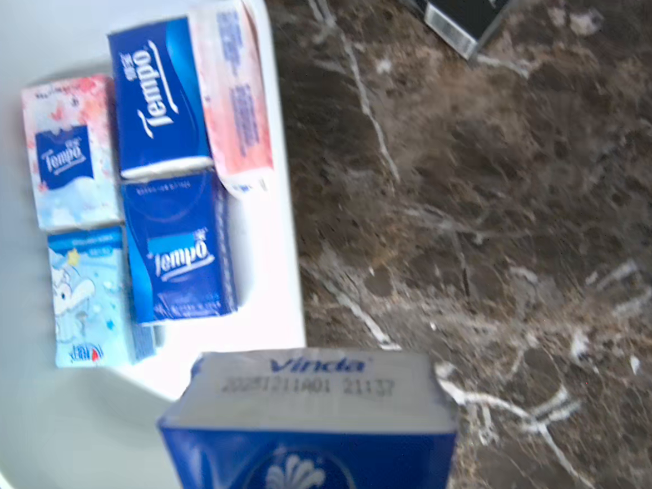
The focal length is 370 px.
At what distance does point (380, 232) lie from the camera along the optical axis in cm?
22.2

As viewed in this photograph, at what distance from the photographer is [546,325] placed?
21.2 centimetres

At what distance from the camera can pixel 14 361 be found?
0.622 feet

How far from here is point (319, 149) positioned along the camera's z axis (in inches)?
8.99

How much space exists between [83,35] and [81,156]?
0.061 meters

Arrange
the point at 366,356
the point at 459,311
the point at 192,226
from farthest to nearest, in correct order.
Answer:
1. the point at 459,311
2. the point at 192,226
3. the point at 366,356

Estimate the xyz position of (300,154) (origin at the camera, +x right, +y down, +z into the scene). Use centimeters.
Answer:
(-1.6, -4.9, 22.9)

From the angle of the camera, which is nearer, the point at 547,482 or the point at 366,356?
the point at 366,356

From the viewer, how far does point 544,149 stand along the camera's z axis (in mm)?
218

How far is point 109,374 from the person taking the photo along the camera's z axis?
0.756 feet

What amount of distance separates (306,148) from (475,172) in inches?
3.89

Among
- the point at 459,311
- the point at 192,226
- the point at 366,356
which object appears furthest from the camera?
the point at 459,311

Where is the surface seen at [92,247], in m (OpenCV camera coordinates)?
(-0.128, 0.002, 0.202)

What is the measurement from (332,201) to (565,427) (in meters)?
0.179

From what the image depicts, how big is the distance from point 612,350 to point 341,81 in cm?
20.9

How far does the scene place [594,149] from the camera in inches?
8.48

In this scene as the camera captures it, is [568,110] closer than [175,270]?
No

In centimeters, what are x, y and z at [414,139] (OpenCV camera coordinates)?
(5.1, -5.6, 22.4)

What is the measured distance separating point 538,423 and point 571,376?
0.030m

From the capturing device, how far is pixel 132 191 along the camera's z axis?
7.88 inches

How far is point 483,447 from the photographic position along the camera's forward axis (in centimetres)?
21.1

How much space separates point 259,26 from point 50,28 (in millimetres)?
118
